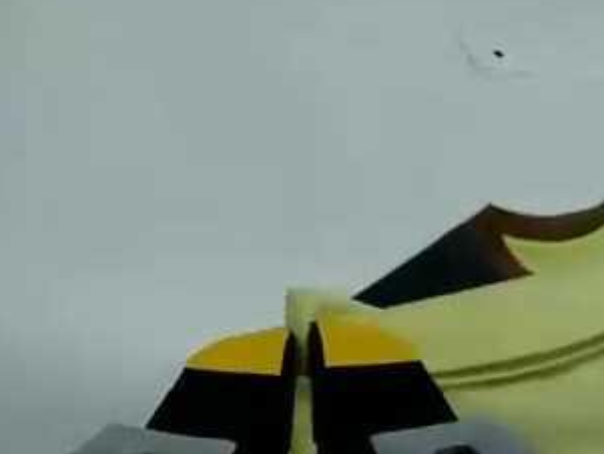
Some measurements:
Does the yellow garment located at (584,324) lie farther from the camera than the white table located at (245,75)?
No.
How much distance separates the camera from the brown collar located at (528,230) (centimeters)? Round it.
23 cm.
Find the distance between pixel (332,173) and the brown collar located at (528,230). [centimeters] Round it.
Approximately 12 cm.
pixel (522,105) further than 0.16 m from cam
Yes.
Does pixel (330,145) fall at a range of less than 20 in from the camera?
Yes.
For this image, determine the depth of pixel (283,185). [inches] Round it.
Approximately 9 in.
